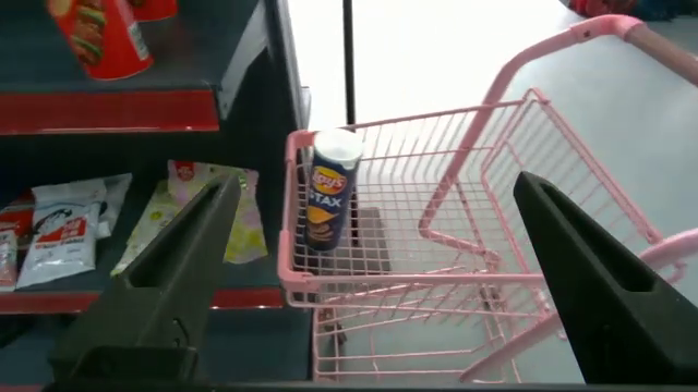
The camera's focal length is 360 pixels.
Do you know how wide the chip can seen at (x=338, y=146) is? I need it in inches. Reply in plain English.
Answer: I'd put it at 2.3 inches.
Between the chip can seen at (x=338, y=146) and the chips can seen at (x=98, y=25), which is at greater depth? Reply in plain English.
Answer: That's the chip can.
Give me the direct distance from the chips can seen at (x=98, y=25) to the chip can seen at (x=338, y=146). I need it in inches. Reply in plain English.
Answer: That's roughly 11.0 inches.
